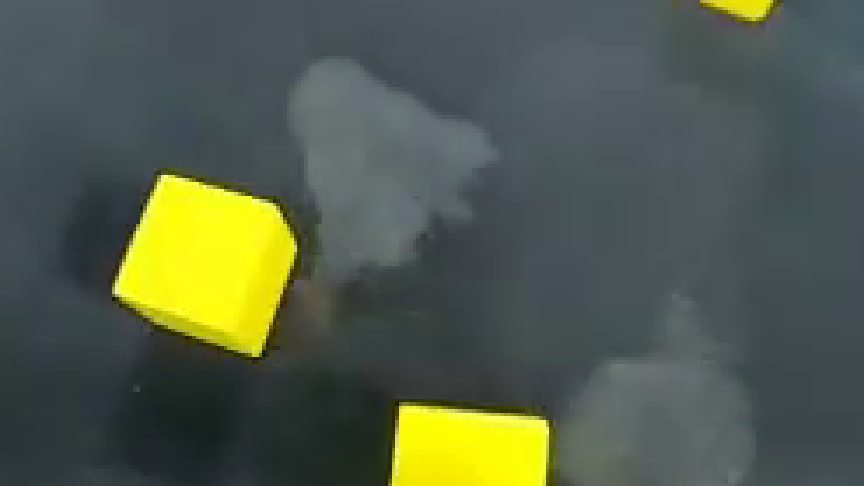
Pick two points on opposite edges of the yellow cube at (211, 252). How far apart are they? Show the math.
Physical size: about 3.3 cm
Edge pixels: (183, 334), (233, 192)
Size in pixels = sqrt((233 - 183)^2 + (334 - 192)^2) = 151 px
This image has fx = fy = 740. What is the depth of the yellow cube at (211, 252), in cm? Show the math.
Distance = focal length * physical size / size in pixels = 740 * 3.3 / 151 = 16.2 cm
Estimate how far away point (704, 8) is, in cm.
21.5
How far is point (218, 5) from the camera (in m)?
0.210
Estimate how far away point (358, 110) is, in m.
0.199
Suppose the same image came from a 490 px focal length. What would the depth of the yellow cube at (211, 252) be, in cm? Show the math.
Distance = focal length * physical size / size in pixels = 490 * 3.3 / 151 = 10.7 cm
